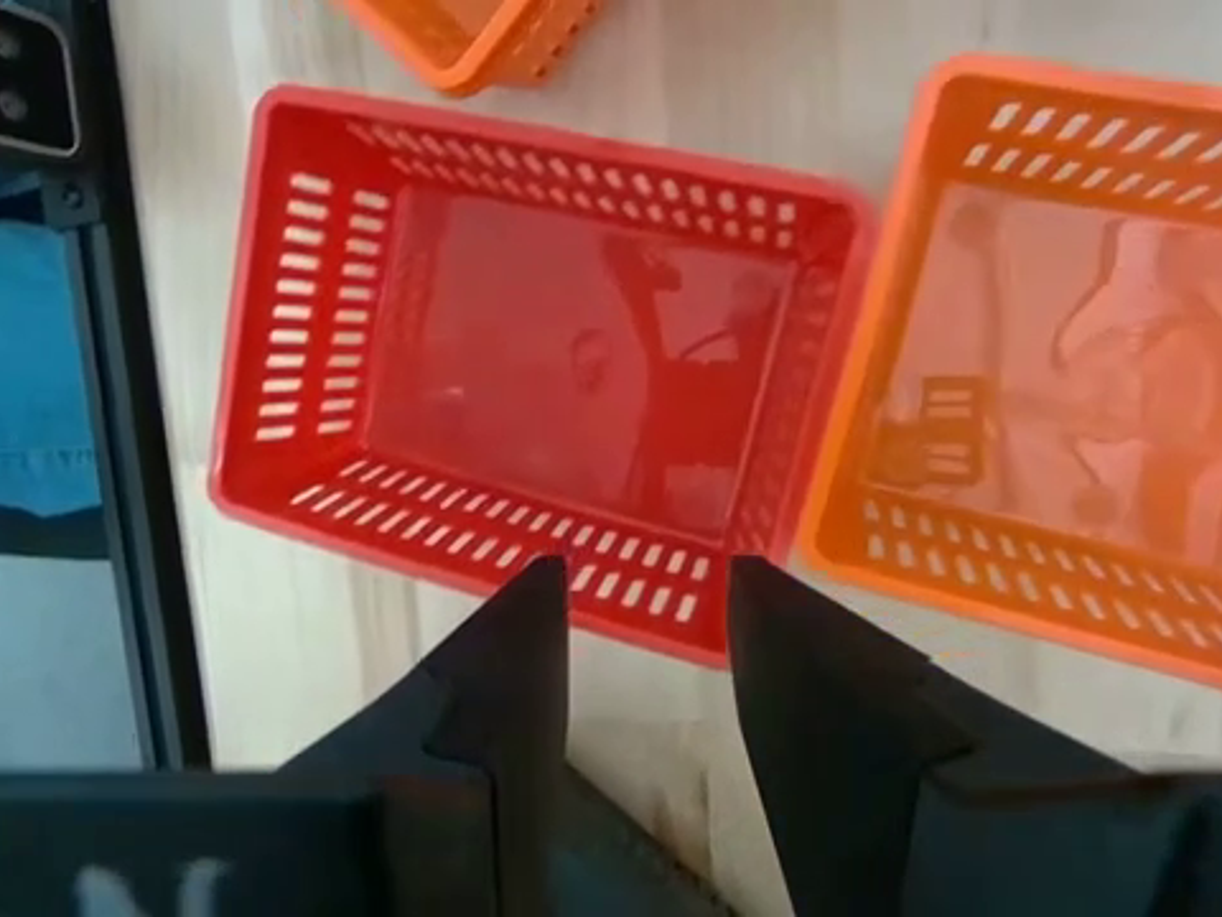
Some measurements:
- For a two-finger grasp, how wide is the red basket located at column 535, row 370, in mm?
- 151 mm, roughly.
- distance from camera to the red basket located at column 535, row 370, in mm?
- I'd estimate 259 mm.
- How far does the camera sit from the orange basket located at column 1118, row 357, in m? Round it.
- Approximately 0.22 m.
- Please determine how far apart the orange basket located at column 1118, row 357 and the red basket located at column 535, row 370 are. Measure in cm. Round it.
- That's roughly 16 cm.
